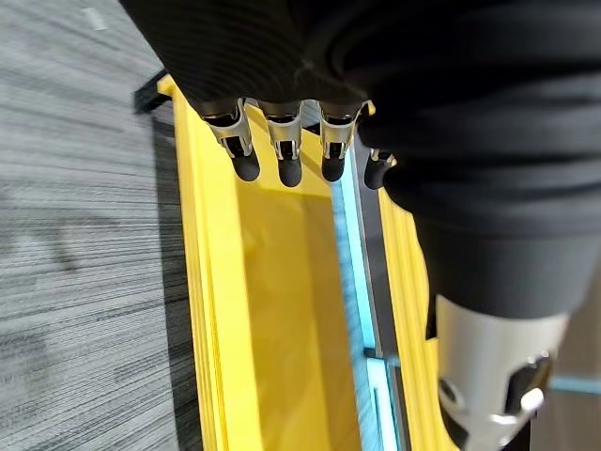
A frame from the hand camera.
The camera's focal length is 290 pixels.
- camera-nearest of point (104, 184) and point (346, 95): point (346, 95)
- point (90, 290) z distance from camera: 0.532 metres
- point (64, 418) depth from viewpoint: 0.471 metres
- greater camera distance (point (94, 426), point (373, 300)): point (373, 300)
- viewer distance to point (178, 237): 0.685 metres
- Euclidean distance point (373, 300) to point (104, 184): 0.893 metres
